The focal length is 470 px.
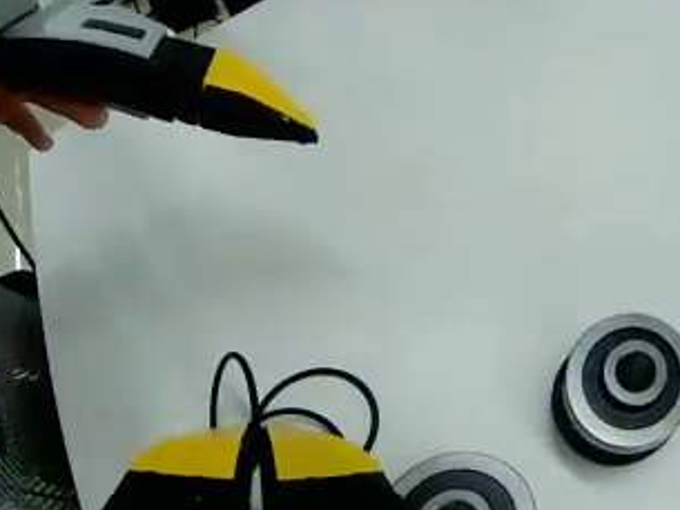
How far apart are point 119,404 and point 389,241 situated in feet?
0.431

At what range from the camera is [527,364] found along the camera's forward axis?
14.2cm

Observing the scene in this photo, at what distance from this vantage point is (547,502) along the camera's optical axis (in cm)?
11.1

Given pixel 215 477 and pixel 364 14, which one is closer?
pixel 215 477

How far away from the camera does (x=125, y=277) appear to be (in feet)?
0.762

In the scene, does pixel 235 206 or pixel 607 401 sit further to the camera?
pixel 235 206

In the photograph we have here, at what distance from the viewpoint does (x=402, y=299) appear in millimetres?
175

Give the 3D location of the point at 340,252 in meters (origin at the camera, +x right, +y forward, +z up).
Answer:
(0.000, 0.201, 0.001)

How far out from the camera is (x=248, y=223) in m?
0.233

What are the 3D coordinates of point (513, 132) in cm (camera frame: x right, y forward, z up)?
(8.8, 21.9, 5.8)

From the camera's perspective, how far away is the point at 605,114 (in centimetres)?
20.6

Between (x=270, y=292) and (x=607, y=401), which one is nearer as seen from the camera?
(x=607, y=401)

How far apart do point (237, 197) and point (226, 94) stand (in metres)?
0.097

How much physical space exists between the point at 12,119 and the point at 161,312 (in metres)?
0.128

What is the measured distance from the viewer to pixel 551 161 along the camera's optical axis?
7.81 inches

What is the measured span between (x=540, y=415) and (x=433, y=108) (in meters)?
0.180

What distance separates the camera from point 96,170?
0.338m
